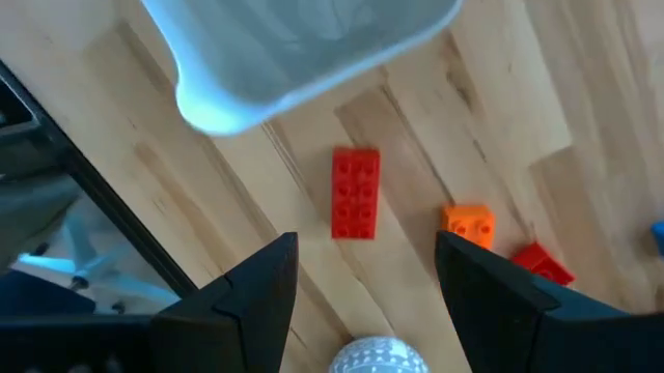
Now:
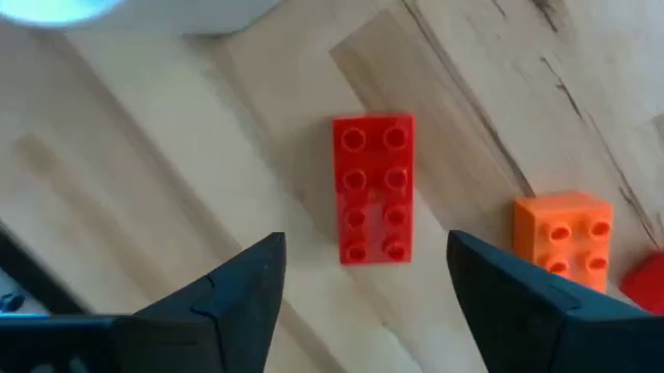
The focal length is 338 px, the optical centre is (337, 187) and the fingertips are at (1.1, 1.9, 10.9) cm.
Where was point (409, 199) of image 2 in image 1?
[374, 204]
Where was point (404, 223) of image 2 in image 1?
[370, 217]
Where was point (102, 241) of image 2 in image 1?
[183, 214]
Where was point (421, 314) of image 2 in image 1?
[381, 274]
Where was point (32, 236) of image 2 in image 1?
[137, 207]
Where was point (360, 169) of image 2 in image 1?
[346, 185]
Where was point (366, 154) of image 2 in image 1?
[351, 177]
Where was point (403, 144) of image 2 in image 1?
[373, 173]
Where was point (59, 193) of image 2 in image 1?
[158, 180]
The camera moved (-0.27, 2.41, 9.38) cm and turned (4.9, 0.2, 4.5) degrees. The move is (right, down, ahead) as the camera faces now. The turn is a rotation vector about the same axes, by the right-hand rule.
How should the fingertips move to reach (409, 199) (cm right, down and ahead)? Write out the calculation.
Same point in image 1: (374, 204)
Lens distortion: small
Corrected for the turn = (374, 204) rotated by (-4.9, -0.2, -4.5) degrees = (375, 230)
Parallax in x = 375 - 409 = -34 px
Pixels from centre = 375 - 337 = 38 px
Depth = (focal length * move right - pixels from centre * move ahead) / parallax = (338 * (-0.27) - 38 * 9.38) / (-34) = (-91.26 - 356.44) / (-34) = -447.7 / (-34) = 13.2 cm
Right of the camera = (x - centre x) * depth / focal length = (409 - 337) * 13.2 / 338 = 2.8 cm
Down from the camera = (y - centre y) * depth / focal length = (199 - 187) * 13.2 / 338 = 0.5 cm
From the fingertips = (right, down, depth) - fingertips = (2.8, 0.5, 13.2) - (1.1, 1.9, 10.9) = (1.7, -1.4, 2.3) cm
Would closing now pinch that exact spot? no
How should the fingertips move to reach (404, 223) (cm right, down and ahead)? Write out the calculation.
Same point in image 1: (370, 217)
Lens distortion: small
Corrected for the turn = (370, 217) rotated by (-4.9, -0.2, -4.5) degrees = (373, 244)
Parallax in x = 373 - 404 = -31 px
Pixels from centre = 373 - 337 = 36 px
Depth = (focal length * move right - pixels from centre * move ahead) / parallax = (338 * (-0.27) - 36 * 9.38) / (-31) = (-91.26 - 337.68) / (-31) = -428.94 / (-31) = 13.8 cm
Right of the camera = (x - centre x) * depth / focal length = (404 - 337) * 13.8 / 338 = 2.7 cm
Down from the camera = (y - centre y) * depth / focal length = (223 - 187) * 13.8 / 338 = 1.5 cm
From the fingertips = (right, down, depth) - fingertips = (2.7, 1.5, 13.8) - (1.1, 1.9, 10.9) = (1.6, -0.4, 2.9) cm
Would closing now pinch that exact spot? no
